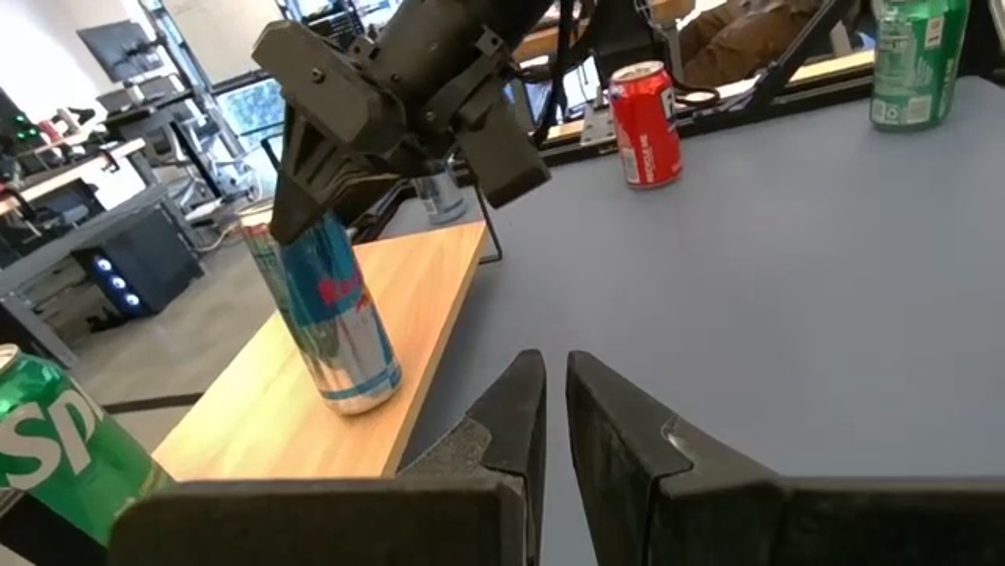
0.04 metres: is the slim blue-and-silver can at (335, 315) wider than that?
Yes
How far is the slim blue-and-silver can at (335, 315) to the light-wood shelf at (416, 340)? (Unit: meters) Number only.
0.092
